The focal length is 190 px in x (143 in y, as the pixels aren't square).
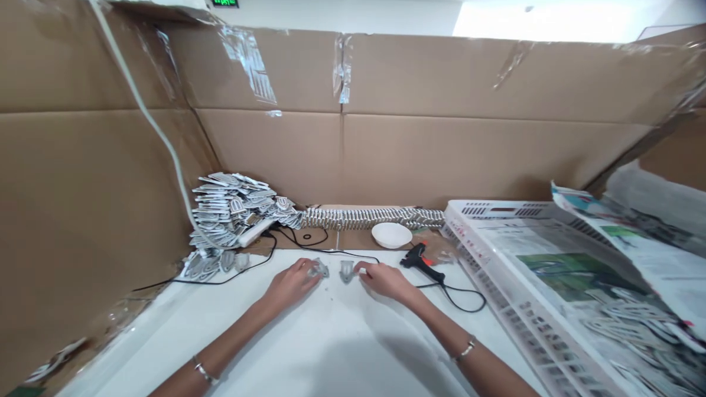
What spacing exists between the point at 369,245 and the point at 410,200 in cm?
25.2

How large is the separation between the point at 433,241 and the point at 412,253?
3.78 inches

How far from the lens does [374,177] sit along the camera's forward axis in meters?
0.579

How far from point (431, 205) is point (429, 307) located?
452 mm

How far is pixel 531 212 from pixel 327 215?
0.692m

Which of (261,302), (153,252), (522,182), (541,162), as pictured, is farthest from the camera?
(522,182)

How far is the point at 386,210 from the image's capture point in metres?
0.649

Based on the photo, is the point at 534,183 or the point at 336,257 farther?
the point at 534,183

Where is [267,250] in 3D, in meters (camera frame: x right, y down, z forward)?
(-0.245, 0.195, 0.526)

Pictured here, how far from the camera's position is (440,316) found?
0.300 m

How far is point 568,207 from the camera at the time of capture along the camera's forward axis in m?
0.465

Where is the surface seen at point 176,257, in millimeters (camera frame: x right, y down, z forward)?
(-426, 187, 440)

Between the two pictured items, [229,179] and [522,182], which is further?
[522,182]

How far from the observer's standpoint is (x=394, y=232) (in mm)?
568

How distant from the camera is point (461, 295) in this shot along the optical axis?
0.436 metres

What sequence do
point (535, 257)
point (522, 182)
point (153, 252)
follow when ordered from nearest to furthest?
1. point (153, 252)
2. point (535, 257)
3. point (522, 182)

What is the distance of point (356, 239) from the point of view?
1.943ft

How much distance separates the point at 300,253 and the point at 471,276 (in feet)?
1.484

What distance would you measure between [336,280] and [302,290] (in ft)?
0.347

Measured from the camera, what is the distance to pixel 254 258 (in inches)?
19.92

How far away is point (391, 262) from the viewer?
1.693 feet

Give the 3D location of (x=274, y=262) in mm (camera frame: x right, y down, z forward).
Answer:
(-211, 226, 497)

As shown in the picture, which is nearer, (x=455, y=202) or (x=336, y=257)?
(x=336, y=257)
